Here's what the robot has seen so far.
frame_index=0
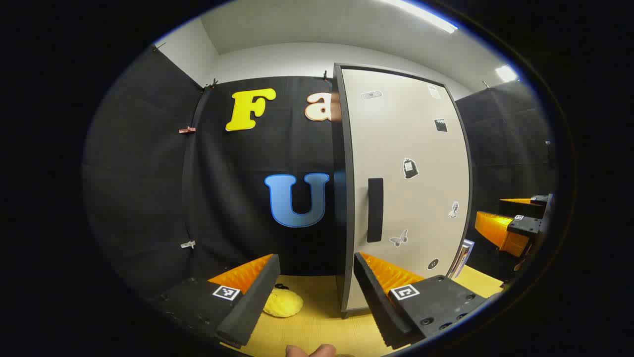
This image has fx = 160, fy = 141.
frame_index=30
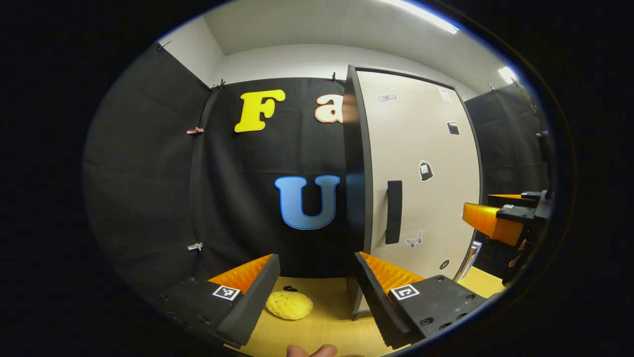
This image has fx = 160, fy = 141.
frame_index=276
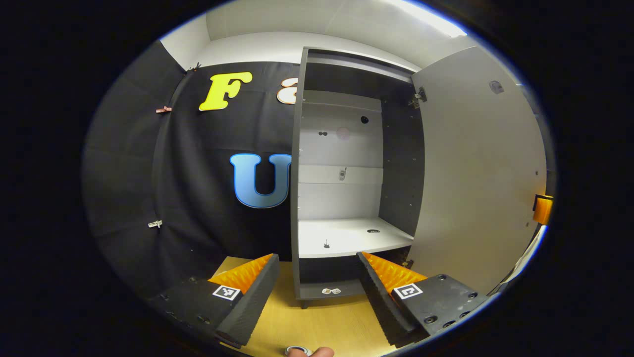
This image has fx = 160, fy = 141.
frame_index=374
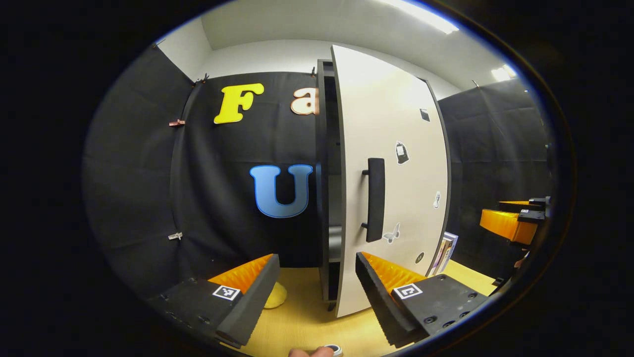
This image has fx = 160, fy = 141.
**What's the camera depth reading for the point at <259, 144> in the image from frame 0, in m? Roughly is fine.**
roughly 0.77 m

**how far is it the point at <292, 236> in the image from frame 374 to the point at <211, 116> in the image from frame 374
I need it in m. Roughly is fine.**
roughly 0.91 m

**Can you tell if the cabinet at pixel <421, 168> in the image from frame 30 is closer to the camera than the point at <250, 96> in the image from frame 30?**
yes

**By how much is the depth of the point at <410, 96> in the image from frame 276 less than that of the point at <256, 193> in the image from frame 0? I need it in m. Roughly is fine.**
0.35 m

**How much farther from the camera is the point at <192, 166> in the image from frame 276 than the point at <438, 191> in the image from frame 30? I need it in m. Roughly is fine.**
0.35 m

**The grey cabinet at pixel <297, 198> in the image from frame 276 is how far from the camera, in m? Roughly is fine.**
roughly 0.31 m

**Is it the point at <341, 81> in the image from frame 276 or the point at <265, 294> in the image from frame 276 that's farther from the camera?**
the point at <341, 81> in the image from frame 276

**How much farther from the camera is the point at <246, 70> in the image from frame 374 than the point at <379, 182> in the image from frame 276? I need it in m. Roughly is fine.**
0.12 m

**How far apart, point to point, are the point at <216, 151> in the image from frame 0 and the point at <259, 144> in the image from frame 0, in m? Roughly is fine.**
roughly 0.25 m

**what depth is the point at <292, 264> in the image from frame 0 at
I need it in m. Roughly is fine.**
roughly 0.74 m

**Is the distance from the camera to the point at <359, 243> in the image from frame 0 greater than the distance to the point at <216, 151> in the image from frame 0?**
no

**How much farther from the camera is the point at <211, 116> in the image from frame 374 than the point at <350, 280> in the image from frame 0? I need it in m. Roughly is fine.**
0.39 m

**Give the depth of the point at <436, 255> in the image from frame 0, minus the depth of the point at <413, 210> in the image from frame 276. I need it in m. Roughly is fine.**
-0.12 m

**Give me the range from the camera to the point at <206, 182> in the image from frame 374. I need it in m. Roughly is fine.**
roughly 0.70 m

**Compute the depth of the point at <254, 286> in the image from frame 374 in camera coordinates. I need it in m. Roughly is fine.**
roughly 0.08 m

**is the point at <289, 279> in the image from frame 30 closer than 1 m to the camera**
yes

